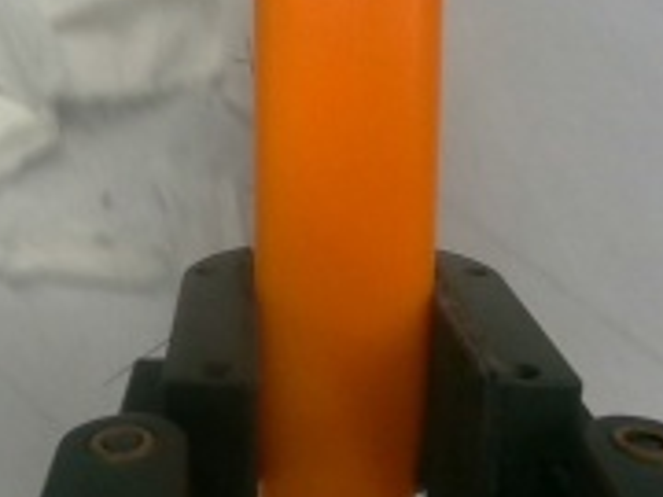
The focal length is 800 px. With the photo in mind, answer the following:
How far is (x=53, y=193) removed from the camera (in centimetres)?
17.5

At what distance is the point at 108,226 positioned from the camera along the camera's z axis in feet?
0.578

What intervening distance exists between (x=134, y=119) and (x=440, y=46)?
11.0cm

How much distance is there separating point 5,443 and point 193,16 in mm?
107

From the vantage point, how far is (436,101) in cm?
9.2

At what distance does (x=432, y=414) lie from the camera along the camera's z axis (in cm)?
9.3

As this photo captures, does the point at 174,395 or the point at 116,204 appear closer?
the point at 174,395

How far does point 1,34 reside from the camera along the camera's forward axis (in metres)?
0.191

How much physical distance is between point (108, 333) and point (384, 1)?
0.111 meters

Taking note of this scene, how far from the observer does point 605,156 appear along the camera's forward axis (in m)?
0.178

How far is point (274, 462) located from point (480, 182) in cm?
10.0

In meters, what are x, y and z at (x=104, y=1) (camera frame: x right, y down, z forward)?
(-0.055, -0.060, 0.192)

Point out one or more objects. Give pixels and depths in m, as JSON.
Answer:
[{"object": "orange handle", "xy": [344, 200], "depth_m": 0.090}]

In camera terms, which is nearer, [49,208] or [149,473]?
[149,473]

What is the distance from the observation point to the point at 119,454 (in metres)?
0.068

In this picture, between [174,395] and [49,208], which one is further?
[49,208]

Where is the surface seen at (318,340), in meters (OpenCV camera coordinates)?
(-0.002, 0.011, 0.091)

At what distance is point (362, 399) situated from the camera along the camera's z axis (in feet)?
0.305
